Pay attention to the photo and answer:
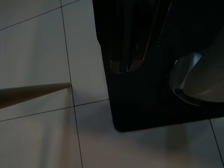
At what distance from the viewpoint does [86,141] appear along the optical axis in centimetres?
60.0

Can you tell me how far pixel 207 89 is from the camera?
0.18 metres

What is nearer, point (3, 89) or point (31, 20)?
point (3, 89)

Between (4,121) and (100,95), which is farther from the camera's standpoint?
(4,121)

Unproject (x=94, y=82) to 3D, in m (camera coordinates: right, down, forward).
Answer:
(-0.076, -0.017, 0.624)

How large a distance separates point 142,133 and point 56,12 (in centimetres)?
74.6

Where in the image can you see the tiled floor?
(35, 45)

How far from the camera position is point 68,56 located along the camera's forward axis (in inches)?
26.64

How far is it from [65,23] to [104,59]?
11.85 inches

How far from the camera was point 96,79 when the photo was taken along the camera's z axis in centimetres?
62.4

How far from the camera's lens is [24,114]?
69.2 centimetres

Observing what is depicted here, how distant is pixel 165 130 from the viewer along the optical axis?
53.6 cm

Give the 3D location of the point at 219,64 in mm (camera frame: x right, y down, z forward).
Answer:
(115, -23, 147)

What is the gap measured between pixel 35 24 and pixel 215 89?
0.89m

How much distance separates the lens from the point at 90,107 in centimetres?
61.4

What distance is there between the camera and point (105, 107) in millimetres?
599

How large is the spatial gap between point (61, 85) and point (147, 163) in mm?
459

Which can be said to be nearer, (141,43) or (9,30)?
(141,43)
